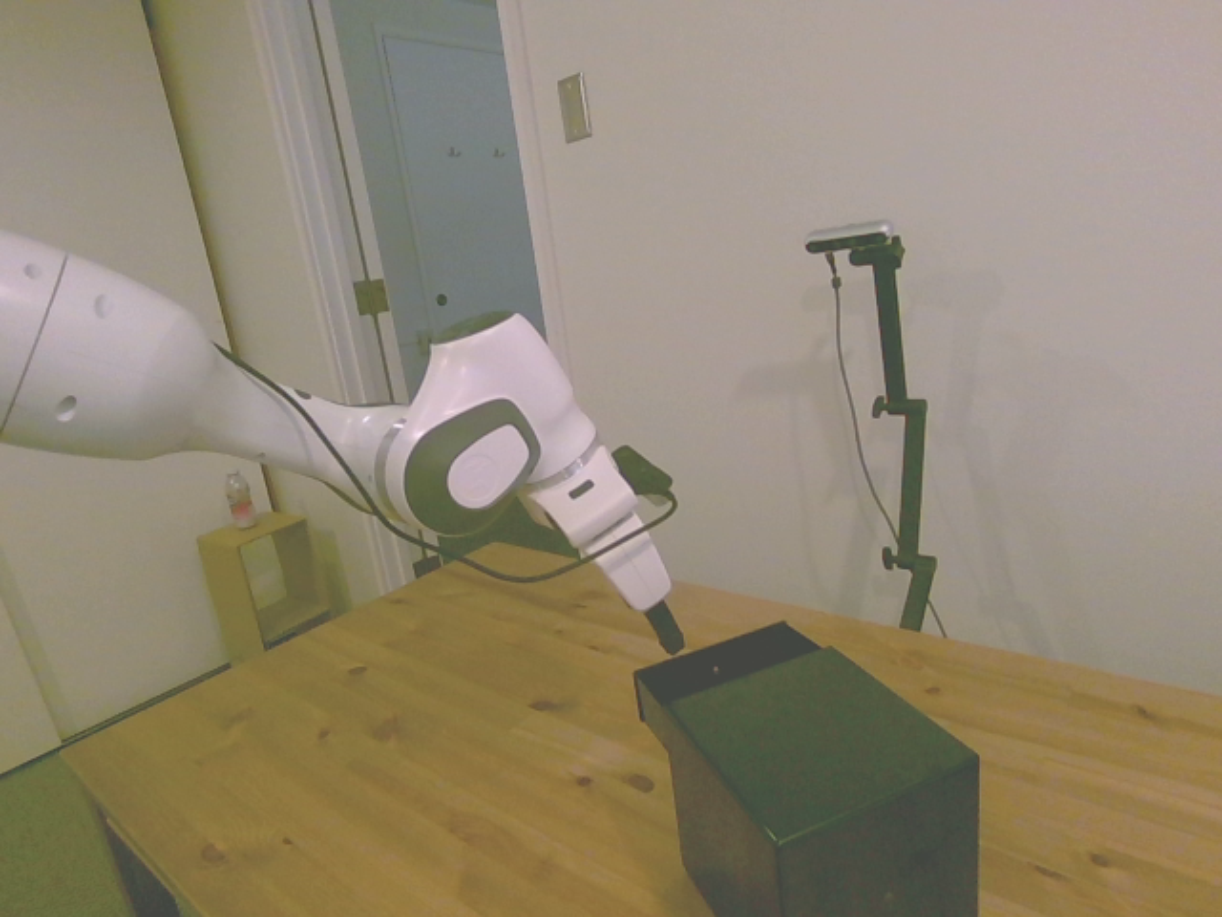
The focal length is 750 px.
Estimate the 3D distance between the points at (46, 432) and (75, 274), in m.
0.08
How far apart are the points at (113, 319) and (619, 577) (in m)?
0.37
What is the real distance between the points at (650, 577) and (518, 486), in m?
0.13
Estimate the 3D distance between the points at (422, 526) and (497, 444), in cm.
7.9
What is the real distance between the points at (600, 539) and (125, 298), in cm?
34.7
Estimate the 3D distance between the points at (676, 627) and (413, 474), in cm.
29.1
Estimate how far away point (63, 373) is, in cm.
37.8
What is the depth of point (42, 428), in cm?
38.8
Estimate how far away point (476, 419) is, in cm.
53.7
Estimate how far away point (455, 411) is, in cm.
54.1
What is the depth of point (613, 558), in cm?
58.3
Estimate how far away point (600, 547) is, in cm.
58.4
